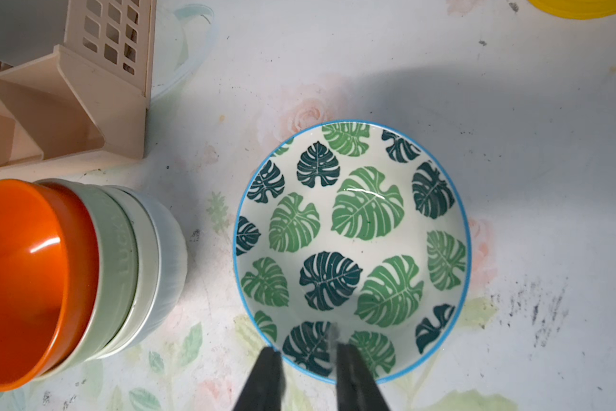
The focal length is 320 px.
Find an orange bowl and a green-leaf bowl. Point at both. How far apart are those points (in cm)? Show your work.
Orange bowl: at (14, 302), depth ≈ 22.0 cm
Green-leaf bowl: at (351, 237), depth ≈ 21.4 cm
Offset in the image plane ≈ 23.4 cm
Depth offset = 22.0 − 21.4 = 0.6 cm
Straight-line distance = √(offset in the image plane² + depth offset²) = √(23.4² + 0.6²) = 23.4 cm
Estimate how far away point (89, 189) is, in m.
0.214
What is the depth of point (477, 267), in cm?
21.9
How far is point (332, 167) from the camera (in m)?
0.207
